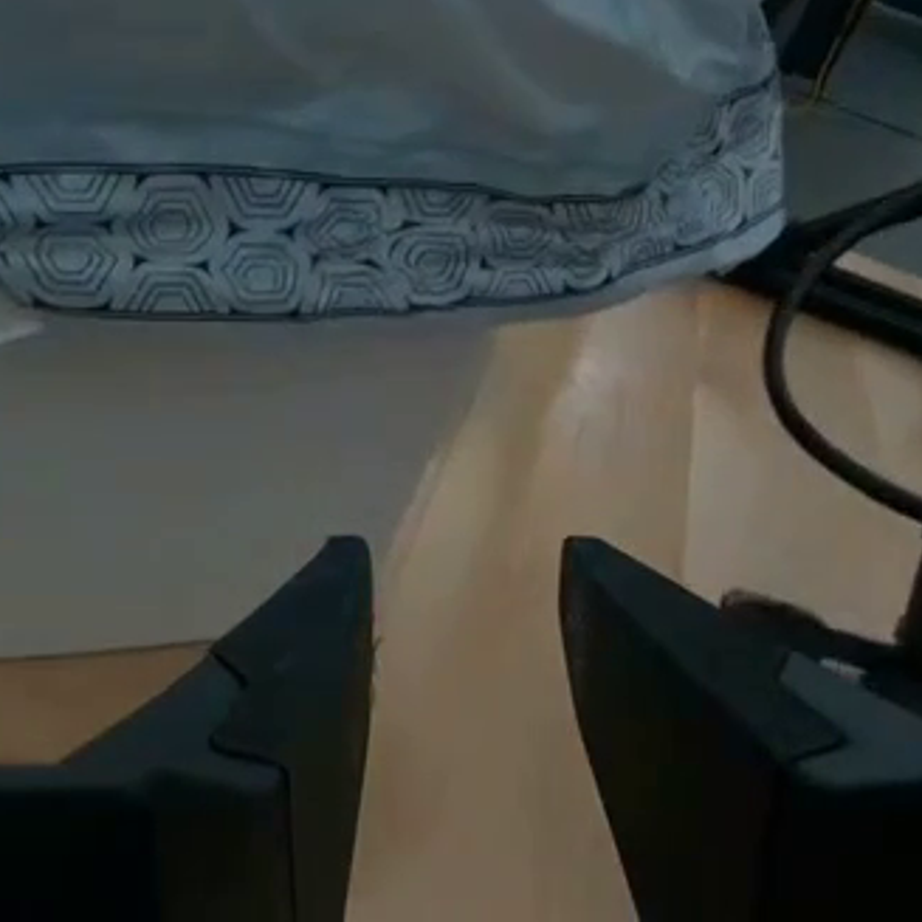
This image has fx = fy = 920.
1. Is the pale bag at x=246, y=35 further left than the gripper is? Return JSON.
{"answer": true}
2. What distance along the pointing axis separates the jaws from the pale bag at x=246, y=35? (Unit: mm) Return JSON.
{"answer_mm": 101}
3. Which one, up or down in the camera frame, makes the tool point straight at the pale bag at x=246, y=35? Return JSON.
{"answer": "up"}
